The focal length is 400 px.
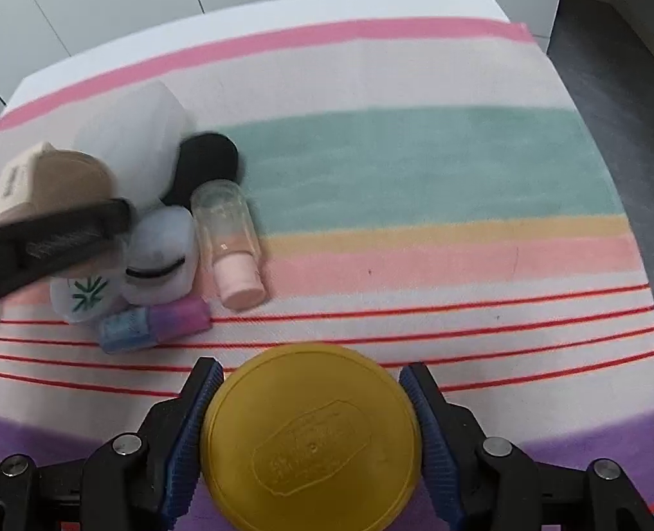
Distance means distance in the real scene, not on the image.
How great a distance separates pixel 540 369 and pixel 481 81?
191 millimetres

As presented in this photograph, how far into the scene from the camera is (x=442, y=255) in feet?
0.617

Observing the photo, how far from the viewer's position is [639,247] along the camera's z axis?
65.9cm

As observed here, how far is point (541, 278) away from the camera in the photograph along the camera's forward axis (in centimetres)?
17.7

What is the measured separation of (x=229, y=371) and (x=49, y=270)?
101 mm

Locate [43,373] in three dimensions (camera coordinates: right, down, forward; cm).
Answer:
(-16.7, 6.4, 18.4)

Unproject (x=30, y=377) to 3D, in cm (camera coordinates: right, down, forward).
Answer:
(-17.9, 6.8, 18.4)

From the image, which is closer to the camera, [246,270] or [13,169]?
[246,270]

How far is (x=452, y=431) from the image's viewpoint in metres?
0.081

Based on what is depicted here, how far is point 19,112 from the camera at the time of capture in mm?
312

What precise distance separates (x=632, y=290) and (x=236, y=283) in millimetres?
206

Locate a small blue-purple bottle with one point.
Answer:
[155, 325]

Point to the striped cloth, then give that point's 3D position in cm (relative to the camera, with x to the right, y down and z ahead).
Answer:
(435,184), at (5.8, -4.4, 20.5)

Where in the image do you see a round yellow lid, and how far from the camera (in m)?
[309,450], 0.086 m

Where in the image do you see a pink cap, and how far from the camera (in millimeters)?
(238, 281), 177 millimeters

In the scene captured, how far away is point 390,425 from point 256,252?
11.8 centimetres

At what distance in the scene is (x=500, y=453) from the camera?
0.072m

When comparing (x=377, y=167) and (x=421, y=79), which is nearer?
(x=377, y=167)

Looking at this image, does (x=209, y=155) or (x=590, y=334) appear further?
(x=209, y=155)

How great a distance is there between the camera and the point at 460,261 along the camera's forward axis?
0.186 metres

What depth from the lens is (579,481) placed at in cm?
6.5
